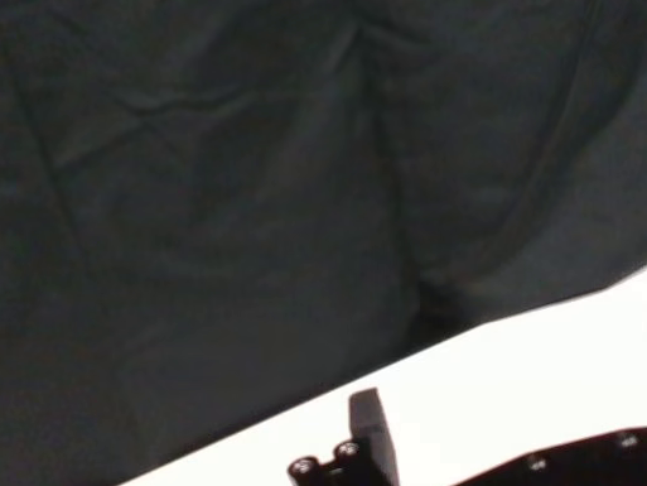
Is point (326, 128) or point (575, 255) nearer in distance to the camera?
point (326, 128)

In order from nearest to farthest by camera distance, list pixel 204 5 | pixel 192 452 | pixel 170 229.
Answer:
pixel 204 5, pixel 170 229, pixel 192 452

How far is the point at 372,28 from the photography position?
1.289 ft

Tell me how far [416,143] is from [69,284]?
19.6 cm

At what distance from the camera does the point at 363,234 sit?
0.421 metres

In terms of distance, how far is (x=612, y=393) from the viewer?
359mm

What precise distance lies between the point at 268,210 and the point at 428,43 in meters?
0.122

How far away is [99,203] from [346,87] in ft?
0.453

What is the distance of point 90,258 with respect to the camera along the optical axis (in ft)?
1.152

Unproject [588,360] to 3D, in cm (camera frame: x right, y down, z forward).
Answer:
(13.7, 6.1, 39.1)

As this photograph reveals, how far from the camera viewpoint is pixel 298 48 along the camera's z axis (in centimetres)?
37.3

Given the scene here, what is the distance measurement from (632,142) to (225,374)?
26.8 centimetres

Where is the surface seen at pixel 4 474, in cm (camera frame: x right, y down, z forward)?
(-15.3, 11.1, 37.4)

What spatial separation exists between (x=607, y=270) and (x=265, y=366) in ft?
0.700

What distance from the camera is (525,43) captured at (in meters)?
0.405

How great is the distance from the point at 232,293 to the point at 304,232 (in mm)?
49

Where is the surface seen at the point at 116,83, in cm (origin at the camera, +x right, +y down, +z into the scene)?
(-8.9, -6.9, 33.2)

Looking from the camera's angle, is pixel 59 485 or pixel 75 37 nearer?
pixel 75 37

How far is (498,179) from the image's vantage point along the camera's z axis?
16.94 inches

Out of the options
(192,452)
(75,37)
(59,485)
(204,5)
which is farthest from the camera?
(192,452)

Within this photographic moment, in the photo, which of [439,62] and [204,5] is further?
[439,62]

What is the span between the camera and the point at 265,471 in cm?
37.8

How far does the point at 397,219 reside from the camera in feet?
1.432
